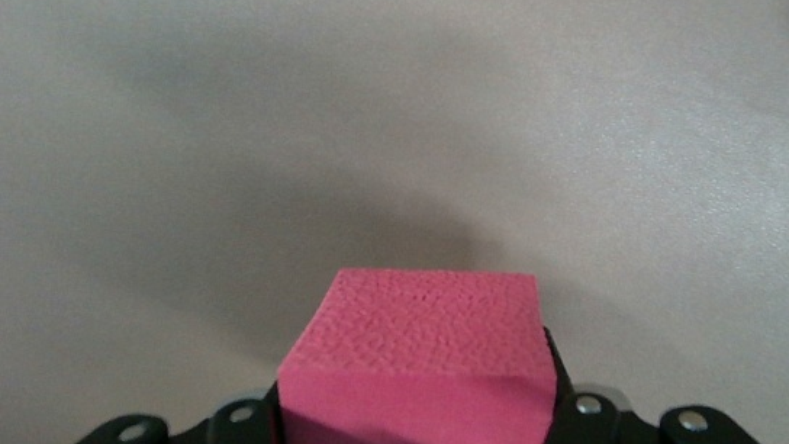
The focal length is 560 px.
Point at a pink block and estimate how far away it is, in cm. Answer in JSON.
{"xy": [416, 379], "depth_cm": 11.5}
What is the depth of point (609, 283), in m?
0.20
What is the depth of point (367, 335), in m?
0.13
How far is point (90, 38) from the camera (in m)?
0.20
